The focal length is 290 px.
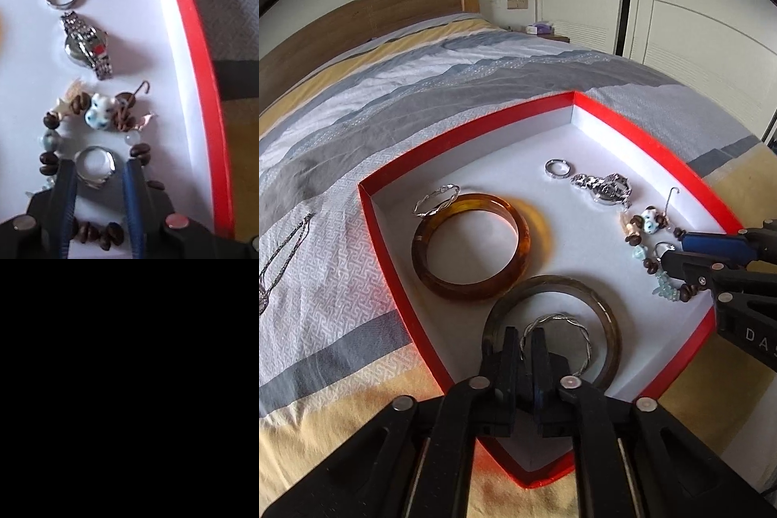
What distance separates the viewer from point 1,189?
124 millimetres

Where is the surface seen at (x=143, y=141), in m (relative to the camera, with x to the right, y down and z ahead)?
(0.007, 0.006, 0.135)

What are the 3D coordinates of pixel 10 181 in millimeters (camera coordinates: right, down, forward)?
(-55, 26, 126)

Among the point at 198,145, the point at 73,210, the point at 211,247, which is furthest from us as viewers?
the point at 198,145

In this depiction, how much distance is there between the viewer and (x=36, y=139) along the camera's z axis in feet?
0.438

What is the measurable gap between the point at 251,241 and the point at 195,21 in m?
0.090

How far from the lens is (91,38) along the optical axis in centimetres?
13.2

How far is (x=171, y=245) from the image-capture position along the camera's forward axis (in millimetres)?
79

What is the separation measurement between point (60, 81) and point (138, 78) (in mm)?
40

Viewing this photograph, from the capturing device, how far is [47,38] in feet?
0.494

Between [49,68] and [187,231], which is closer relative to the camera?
[187,231]

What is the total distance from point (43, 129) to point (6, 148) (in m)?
0.020

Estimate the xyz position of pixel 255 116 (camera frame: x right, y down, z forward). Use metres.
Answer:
(0.067, -0.005, 0.143)

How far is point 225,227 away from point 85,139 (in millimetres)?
73

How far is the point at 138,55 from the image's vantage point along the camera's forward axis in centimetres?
15.0

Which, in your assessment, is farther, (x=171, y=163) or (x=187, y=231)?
(x=171, y=163)

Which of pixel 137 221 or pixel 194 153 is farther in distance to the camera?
pixel 194 153

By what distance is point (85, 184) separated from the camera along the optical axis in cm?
12.8

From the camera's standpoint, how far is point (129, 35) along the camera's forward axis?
6.06 inches

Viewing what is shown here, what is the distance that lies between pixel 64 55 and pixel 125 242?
0.100 m

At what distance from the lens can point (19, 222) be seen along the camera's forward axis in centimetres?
7.8

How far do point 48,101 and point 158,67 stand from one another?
5.9 centimetres

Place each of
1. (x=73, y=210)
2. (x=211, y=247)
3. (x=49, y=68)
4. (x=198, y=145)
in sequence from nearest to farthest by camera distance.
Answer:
(x=211, y=247), (x=73, y=210), (x=198, y=145), (x=49, y=68)
